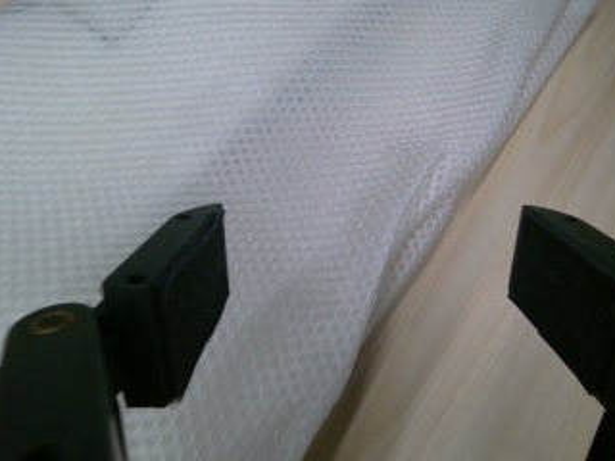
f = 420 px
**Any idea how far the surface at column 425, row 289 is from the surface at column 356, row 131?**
6.8 cm

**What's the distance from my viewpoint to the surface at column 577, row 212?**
15.9 cm

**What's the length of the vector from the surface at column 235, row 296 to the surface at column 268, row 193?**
4.0 cm

